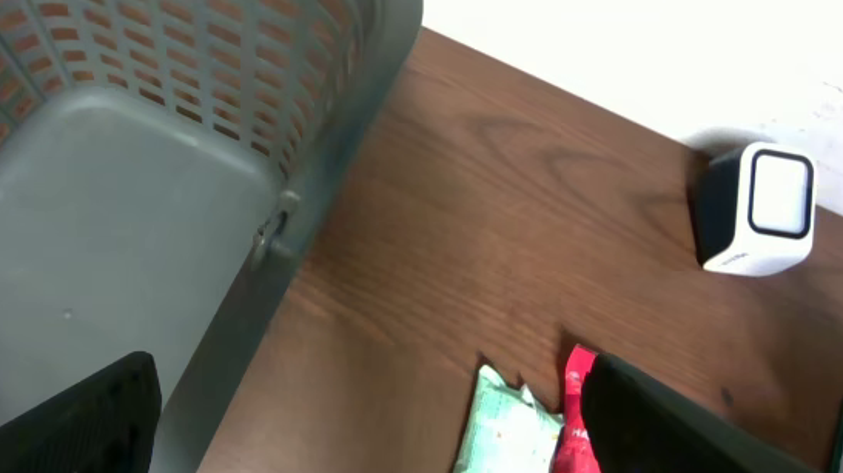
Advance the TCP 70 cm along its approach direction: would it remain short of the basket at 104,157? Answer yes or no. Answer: No.
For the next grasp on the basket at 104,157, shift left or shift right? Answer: left
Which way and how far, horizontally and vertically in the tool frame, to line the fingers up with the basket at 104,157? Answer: Left by 23.7 cm, down by 8.8 cm.
